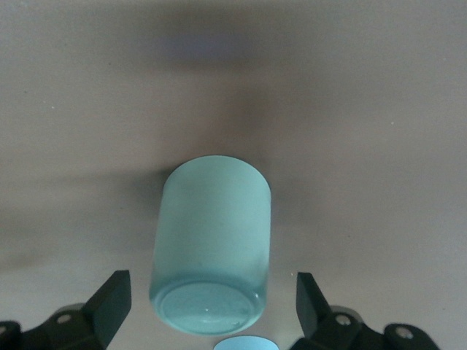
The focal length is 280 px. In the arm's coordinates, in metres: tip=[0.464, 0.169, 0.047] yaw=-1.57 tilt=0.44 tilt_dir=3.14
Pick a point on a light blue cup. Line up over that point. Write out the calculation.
Light blue cup: pixel (209, 281)
Where the gripper would land: (216, 278)
Gap right in the image ≈ 0.000 m
Gap up in the image ≈ 0.035 m
Image right, in the arm's axes = (cos(yaw), sin(yaw)) = (cos(-1.57), sin(-1.57)) = (0.001, -1.000)
Image up, in the arm's axes = (-sin(yaw), cos(yaw)) = (1.000, 0.001)
Move = gap right * image right + gap up * image up = 0.000 * (0.001, -1.000) + 0.035 * (1.000, 0.001) = (0.035, 0.000) m
Goal = tip + move = (0.464, 0.169) + (0.035, 0.000) = (0.499, 0.169) m
Distance to move = sqrt(0.035^2 + 0.000^2) = 0.035 m
Lined up to begin with (within 0.02 m)? 0.035 >= 0.02, so no
